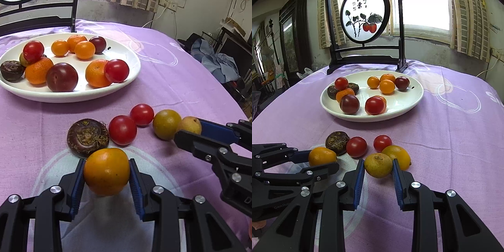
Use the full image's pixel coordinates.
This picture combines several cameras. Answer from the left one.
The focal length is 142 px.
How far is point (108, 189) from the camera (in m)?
0.095
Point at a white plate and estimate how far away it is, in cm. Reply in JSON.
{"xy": [67, 96], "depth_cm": 14.0}
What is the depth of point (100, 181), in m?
0.093
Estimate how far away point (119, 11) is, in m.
0.790
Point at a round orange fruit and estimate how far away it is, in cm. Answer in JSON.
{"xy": [106, 172], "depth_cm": 9.3}
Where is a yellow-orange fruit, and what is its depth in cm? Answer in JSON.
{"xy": [167, 124], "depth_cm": 15.1}
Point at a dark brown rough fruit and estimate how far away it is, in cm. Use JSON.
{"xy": [88, 137], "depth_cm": 13.0}
